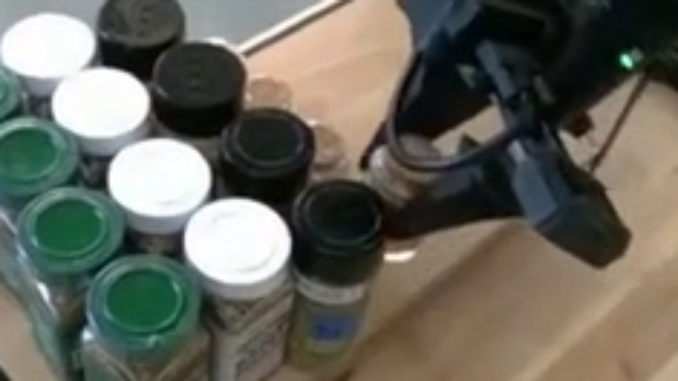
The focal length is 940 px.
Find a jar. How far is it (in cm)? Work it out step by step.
Position in the image: (240, 243)
Opposite edges: (205, 304), (292, 299)
Span in the image = sqrt((292 - 205)^2 + (304 - 299)^2) = 87 px
True span ≈ 3.9 cm
Depth = focal length * true span / span in the image = 940 * 3.9 / 87 = 42.1 cm
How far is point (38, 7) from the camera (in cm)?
183.7
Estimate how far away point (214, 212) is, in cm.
39.7
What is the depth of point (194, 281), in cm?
38.0
